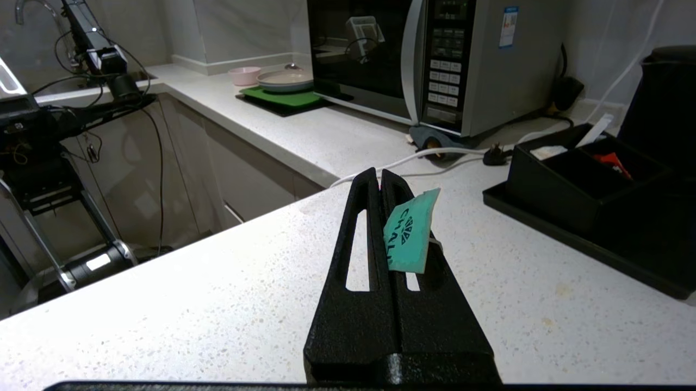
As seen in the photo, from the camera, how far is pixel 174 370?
303 millimetres

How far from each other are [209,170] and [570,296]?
126.7cm

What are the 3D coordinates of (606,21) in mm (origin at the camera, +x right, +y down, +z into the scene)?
(514, -364, 700)

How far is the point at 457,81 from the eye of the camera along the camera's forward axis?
613 millimetres

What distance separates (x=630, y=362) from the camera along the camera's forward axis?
0.962 feet

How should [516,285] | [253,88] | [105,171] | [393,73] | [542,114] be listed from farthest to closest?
[105,171] → [253,88] → [542,114] → [393,73] → [516,285]

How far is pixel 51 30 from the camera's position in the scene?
58.72 inches

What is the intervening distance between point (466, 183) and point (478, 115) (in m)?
0.16

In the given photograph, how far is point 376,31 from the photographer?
0.71 meters

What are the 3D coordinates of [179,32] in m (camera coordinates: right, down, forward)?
(-0.742, -0.749, 1.539)

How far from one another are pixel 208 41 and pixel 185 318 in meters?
1.33

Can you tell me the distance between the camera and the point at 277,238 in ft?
1.51

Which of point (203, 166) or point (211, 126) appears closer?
point (211, 126)

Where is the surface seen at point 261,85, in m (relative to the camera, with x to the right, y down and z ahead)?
(-0.257, -0.347, 1.043)

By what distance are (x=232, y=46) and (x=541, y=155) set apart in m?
1.35

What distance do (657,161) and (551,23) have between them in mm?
388

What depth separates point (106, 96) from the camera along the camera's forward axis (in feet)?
3.86

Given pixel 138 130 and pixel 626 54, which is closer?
pixel 626 54

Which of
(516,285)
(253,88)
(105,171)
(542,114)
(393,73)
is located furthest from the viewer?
(105,171)

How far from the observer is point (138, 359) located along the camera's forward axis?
31.2 centimetres

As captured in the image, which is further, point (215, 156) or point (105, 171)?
point (105, 171)

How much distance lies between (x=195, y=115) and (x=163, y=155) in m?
0.35

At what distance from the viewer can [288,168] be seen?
782mm
